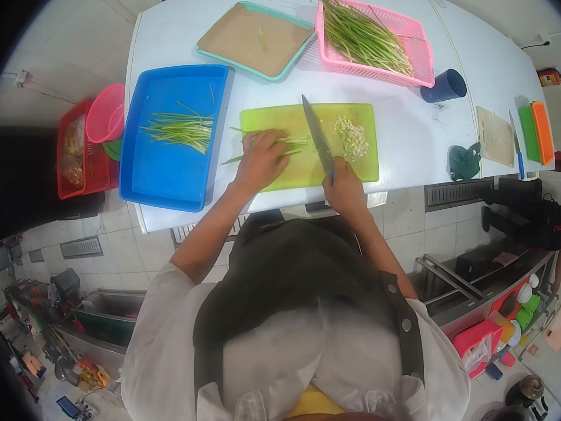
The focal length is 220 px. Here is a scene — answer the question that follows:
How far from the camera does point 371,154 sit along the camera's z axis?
0.494 metres

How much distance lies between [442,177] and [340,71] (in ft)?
1.430

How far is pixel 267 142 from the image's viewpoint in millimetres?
419

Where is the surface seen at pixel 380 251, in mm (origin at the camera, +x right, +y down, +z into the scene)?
(194, 80, 385)

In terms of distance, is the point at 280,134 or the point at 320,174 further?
the point at 320,174

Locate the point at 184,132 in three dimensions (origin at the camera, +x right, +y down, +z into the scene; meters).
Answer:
(-0.244, -0.197, 0.481)

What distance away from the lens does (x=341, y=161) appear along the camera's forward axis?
44.9cm

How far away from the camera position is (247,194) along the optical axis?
1.406ft

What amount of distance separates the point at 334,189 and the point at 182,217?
1.264 ft

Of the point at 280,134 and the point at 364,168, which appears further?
the point at 364,168

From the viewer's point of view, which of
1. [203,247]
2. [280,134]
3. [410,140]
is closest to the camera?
[203,247]

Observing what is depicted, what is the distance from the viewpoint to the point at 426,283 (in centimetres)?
142.3

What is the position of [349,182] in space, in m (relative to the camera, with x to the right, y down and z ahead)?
(0.141, -0.057, 0.426)

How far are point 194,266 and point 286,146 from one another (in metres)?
0.305

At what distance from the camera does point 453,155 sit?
47.8 centimetres

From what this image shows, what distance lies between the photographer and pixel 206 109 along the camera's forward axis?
48.4 centimetres

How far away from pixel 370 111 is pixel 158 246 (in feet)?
6.082

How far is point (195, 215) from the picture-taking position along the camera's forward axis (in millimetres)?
521

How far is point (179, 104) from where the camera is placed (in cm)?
48.0

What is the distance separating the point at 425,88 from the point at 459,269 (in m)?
1.954

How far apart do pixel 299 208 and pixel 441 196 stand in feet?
5.489

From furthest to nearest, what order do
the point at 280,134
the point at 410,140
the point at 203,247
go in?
1. the point at 410,140
2. the point at 280,134
3. the point at 203,247

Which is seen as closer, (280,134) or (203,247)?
(203,247)
